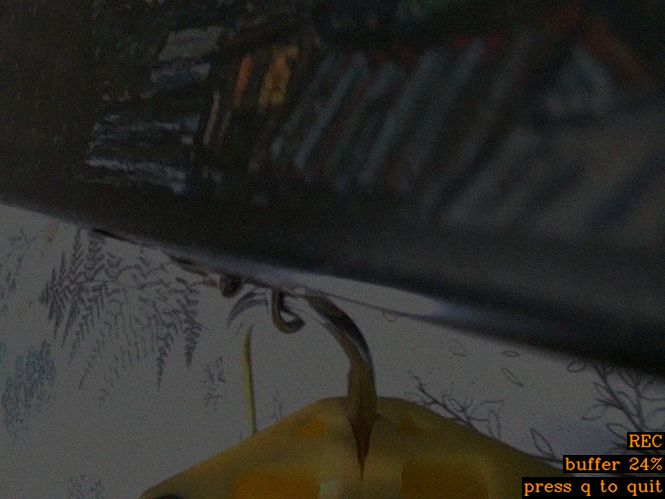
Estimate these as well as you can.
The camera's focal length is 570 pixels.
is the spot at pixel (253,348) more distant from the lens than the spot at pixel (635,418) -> yes
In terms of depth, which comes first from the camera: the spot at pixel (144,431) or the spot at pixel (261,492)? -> the spot at pixel (261,492)
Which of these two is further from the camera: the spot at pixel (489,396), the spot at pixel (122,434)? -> the spot at pixel (122,434)
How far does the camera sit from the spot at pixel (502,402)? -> 11.4 centimetres
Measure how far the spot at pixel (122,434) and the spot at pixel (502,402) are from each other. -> 15.5 centimetres
